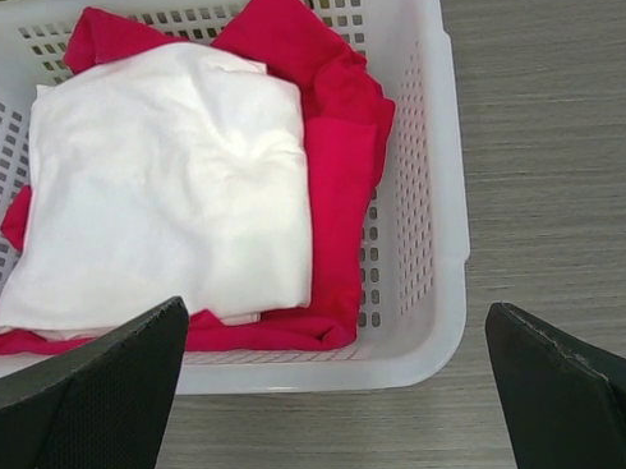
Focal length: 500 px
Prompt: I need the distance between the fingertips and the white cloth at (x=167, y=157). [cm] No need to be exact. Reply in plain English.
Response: The fingertips are 23 centimetres from the white cloth.

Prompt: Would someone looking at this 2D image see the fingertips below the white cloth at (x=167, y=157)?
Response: Yes.

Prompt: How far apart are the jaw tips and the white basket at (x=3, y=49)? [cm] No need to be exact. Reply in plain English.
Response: Something like 37 centimetres.

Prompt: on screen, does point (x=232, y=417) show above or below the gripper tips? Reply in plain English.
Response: Point (x=232, y=417) appears below the gripper tips in the shot.

